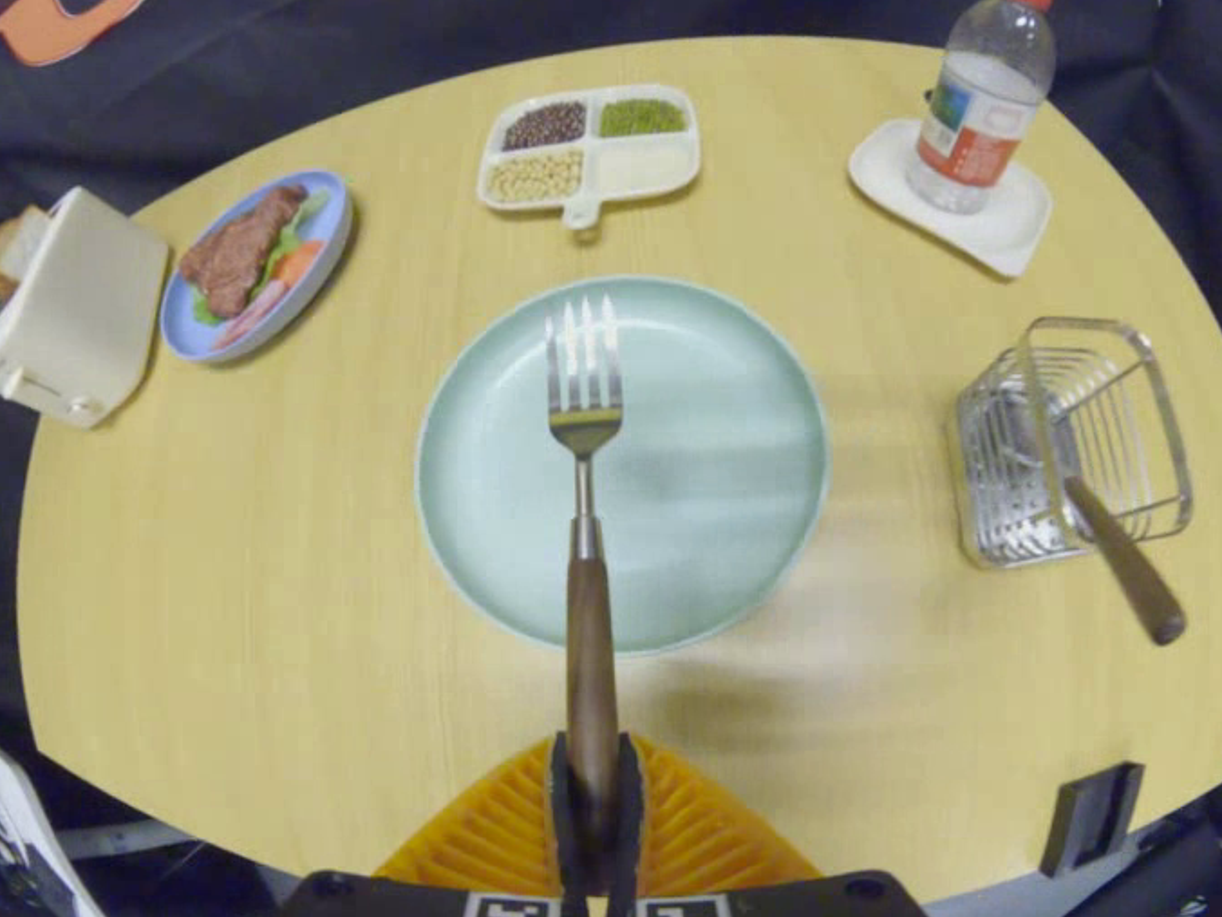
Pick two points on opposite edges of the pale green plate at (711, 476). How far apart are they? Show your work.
True size ≈ 19.9 cm
Edges: (420, 434), (824, 493)
Apparent size = sqrt((824 - 420)^2 + (493 - 434)^2) = 408 px
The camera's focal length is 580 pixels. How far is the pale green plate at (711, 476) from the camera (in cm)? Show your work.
Distance = focal length * true size / apparent size = 580 * 19.9 / 408 = 28.3 cm
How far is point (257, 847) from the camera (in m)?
0.254
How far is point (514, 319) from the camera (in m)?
0.289
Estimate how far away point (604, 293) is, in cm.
29.1
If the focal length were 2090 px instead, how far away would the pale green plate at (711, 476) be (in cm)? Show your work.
Distance = focal length * true size / apparent size = 2090 * 19.9 / 408 = 101.9 cm
